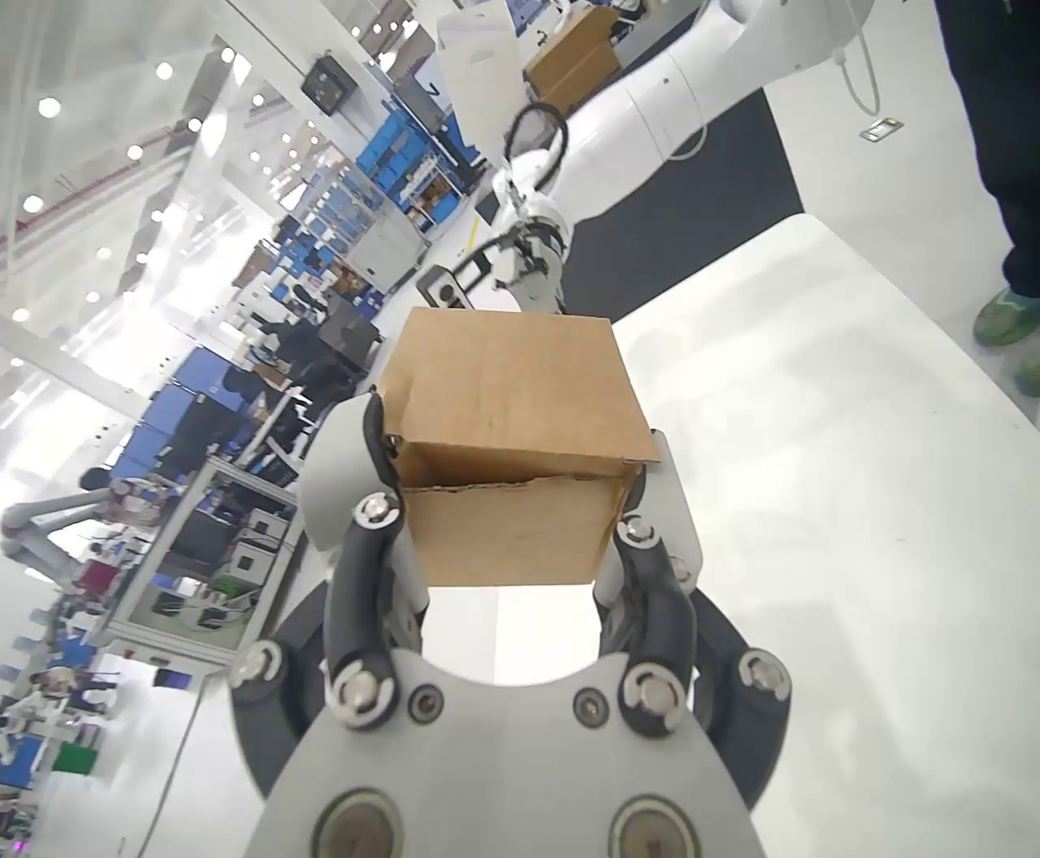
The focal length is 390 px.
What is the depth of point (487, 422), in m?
0.109
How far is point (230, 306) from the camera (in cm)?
410.2
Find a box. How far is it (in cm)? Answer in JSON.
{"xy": [517, 421], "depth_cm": 11.0}
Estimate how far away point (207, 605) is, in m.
2.459
